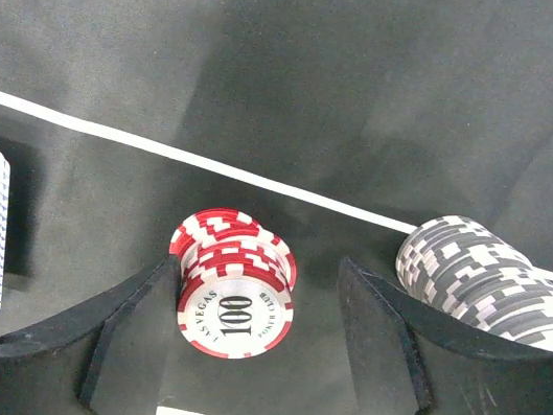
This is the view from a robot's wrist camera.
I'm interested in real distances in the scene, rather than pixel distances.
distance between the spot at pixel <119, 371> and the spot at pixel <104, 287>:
9.0 centimetres
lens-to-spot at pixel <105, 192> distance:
14.9 centimetres
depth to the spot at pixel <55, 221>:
15.3 centimetres
